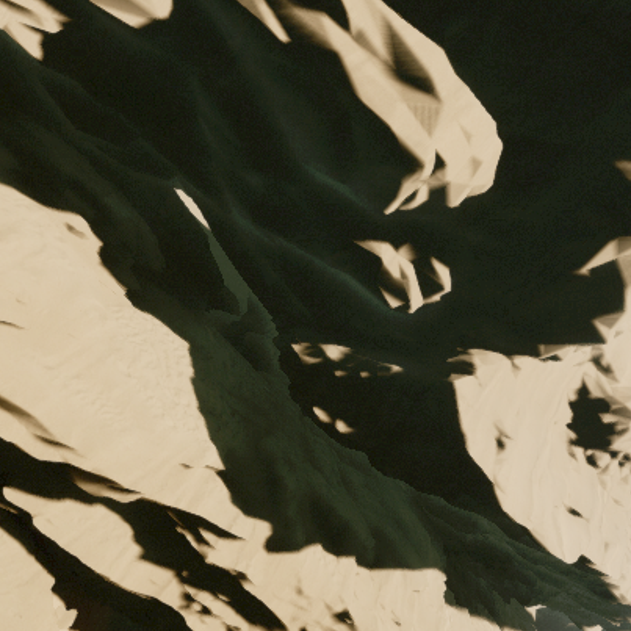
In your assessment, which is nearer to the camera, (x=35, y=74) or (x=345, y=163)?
(x=345, y=163)

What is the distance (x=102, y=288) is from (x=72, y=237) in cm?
160

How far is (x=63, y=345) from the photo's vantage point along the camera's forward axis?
1245 cm

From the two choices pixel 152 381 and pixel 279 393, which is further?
pixel 279 393

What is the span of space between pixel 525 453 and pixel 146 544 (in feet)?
37.1

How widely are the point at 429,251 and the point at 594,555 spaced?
10.9m

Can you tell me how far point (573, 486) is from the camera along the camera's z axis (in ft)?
52.9

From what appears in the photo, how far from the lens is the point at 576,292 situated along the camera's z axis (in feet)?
50.5

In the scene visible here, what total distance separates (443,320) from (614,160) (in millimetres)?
7630

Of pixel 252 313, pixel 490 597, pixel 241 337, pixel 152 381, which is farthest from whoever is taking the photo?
pixel 252 313

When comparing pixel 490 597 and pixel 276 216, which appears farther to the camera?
pixel 490 597

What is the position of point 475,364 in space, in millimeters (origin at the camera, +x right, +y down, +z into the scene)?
(5252, 1649, 15976)

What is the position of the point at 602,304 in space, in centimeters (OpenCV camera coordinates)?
(909, -29, 1539)

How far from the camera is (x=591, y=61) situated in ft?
40.4

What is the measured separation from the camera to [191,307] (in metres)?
20.1

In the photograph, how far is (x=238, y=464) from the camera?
1525 centimetres

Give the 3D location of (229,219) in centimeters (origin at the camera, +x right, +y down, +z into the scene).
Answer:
(-334, -365, 2071)

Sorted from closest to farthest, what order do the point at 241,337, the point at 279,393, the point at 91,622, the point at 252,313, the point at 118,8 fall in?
the point at 118,8 → the point at 91,622 → the point at 279,393 → the point at 241,337 → the point at 252,313

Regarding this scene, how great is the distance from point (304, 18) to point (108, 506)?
12.6 m

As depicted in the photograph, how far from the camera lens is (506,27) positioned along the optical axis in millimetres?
12965

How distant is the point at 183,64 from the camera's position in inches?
542

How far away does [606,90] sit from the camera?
12.4 metres

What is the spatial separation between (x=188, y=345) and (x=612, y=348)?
55.2ft
